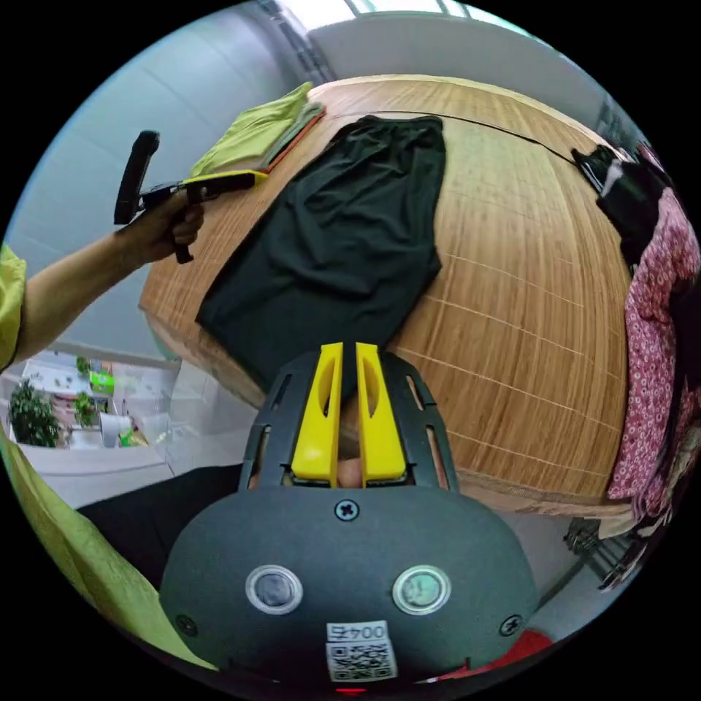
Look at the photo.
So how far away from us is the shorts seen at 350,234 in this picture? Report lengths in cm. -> 24.0
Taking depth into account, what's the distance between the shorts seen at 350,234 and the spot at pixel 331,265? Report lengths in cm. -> 5.3
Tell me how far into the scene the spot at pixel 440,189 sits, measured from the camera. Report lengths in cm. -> 22.0
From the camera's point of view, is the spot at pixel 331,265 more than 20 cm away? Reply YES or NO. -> YES
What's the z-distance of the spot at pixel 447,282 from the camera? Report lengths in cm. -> 20.1
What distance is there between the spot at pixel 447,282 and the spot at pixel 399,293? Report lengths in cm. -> 5.6
